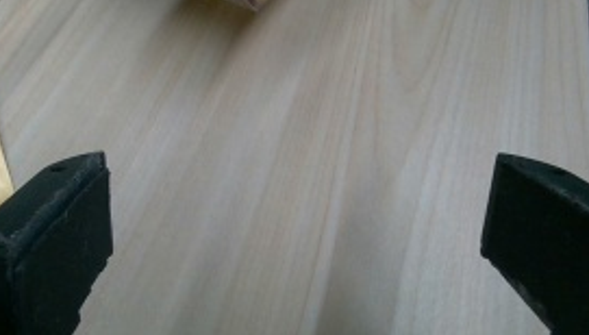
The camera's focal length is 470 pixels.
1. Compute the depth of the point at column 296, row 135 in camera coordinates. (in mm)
159 mm
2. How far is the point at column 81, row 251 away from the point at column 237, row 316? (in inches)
2.5 in
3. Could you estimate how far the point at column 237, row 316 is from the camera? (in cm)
13.0 cm
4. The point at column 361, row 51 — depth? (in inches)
7.1 in
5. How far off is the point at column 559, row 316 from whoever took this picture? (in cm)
8.1 cm
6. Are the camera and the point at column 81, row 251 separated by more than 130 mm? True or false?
false
